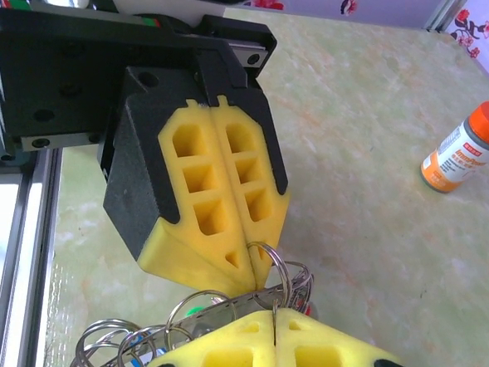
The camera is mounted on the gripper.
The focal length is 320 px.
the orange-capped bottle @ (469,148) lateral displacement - 21.9 cm right.
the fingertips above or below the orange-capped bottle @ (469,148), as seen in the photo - Below.
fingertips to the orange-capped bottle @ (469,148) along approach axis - 27.5 cm.
